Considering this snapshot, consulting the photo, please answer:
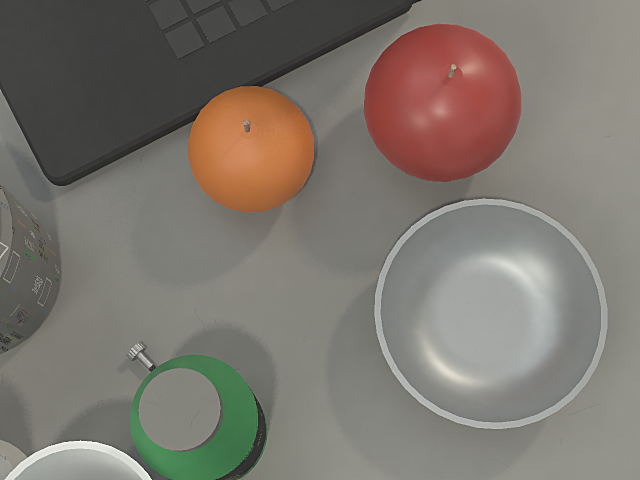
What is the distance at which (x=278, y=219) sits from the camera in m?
0.55

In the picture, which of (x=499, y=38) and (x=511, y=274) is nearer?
(x=511, y=274)

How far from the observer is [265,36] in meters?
0.56

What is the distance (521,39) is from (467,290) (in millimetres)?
145

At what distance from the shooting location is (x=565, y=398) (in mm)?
498

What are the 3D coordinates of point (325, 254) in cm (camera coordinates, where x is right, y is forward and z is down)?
(0.3, 54.6, 0.8)

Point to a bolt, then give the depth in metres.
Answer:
[140, 356], 0.526 metres

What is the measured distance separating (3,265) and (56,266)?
82 mm

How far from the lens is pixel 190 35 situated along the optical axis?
561mm

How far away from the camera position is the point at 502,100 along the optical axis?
49.8cm

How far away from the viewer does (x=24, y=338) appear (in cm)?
52.6

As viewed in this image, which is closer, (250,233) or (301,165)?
(301,165)

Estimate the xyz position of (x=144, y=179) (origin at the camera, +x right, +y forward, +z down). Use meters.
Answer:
(-0.093, 0.555, -0.032)

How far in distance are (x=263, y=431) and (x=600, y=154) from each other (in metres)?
0.23

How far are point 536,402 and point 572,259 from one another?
73mm

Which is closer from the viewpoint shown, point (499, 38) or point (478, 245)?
point (478, 245)

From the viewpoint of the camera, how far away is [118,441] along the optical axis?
1.716 ft

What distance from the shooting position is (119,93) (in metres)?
0.55
